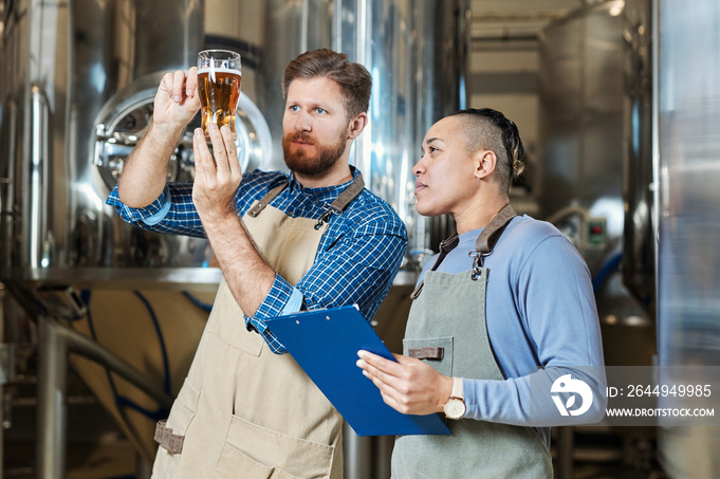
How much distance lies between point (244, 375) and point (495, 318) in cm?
56

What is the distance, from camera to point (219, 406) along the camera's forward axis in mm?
1431

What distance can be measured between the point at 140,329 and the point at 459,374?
1.39m

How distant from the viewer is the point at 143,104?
2071mm

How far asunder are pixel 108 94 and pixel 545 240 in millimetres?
1508

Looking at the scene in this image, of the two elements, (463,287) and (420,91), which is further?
(420,91)

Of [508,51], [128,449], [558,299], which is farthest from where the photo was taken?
[508,51]

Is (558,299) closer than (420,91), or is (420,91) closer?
(558,299)

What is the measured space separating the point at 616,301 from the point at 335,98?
2668 millimetres

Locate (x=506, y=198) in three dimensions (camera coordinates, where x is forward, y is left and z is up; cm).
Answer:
(125, -25, 7)

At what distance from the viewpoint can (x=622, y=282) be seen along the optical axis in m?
3.69

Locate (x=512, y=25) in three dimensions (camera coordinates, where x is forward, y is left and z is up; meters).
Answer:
(4.62, -0.97, 1.36)

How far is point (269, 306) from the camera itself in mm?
1205

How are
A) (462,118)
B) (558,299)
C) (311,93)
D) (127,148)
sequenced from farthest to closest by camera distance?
(127,148), (311,93), (462,118), (558,299)

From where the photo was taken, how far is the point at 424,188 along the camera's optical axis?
1247 millimetres

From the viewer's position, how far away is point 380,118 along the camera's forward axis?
221 centimetres

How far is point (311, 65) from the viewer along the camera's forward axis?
1.52m

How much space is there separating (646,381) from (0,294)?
9.46 feet

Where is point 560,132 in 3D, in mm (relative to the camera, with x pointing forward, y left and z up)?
(3917, -1085, 577)

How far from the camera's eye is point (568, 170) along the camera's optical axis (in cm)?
386

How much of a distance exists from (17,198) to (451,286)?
5.34 ft

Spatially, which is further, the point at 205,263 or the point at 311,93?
the point at 205,263

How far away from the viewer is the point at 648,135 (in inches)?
135
